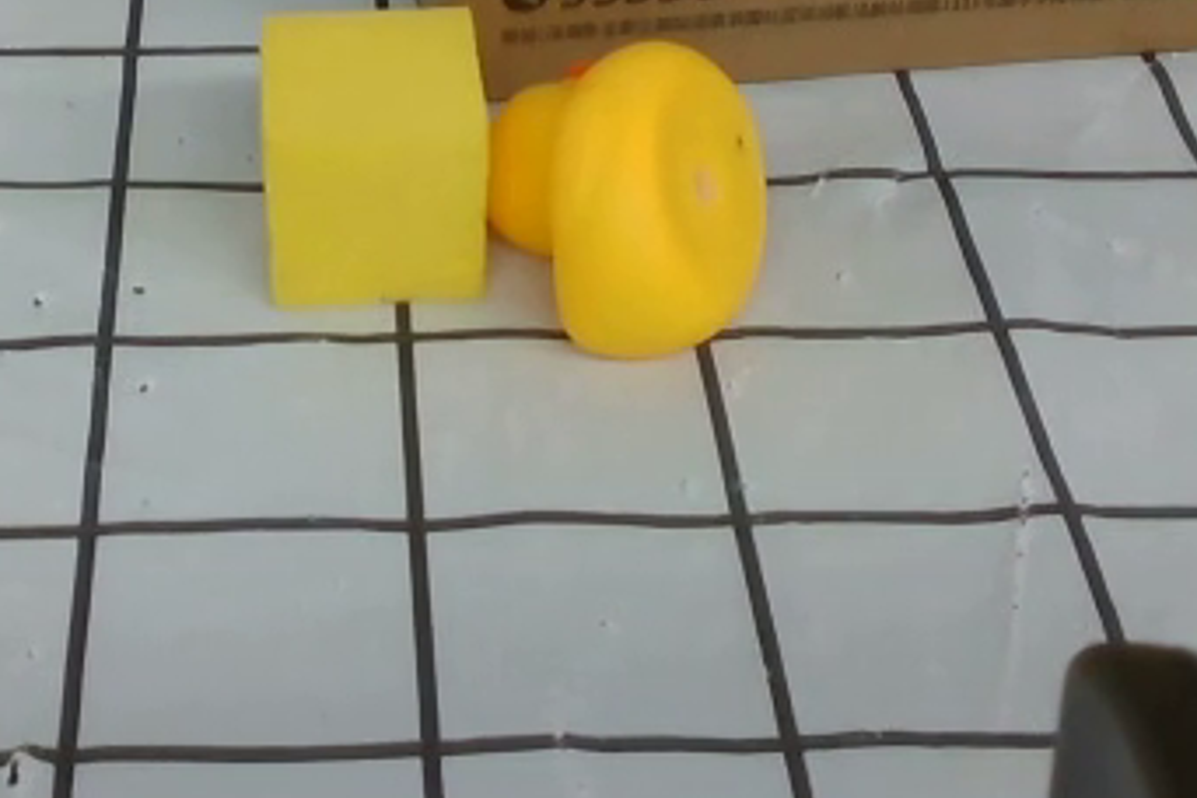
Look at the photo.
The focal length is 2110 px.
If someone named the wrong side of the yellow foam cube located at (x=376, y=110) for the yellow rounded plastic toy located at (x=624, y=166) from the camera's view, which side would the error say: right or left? Left.
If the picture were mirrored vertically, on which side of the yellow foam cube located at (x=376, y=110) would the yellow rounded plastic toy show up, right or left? Right.
